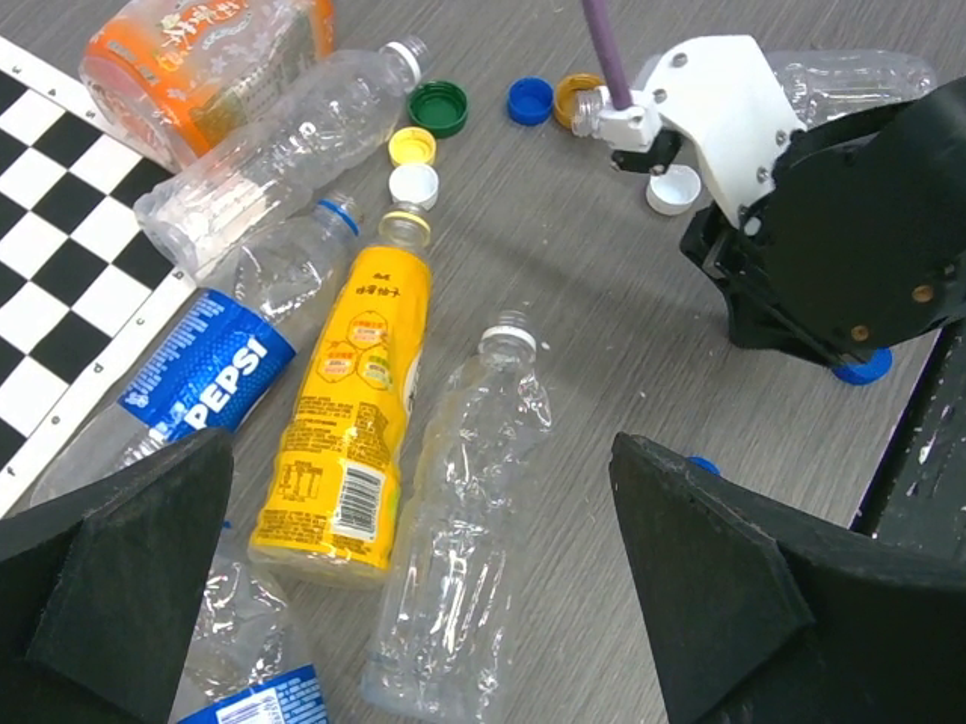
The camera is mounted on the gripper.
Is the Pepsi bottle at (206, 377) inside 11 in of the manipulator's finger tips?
Yep.
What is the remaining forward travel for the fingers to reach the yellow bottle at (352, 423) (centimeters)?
9 cm in the pointing direction.
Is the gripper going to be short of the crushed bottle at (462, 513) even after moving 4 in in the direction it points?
Nope.
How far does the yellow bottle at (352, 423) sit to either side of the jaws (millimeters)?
Just about 33 mm to the left.
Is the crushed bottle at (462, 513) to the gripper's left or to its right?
The answer is right.
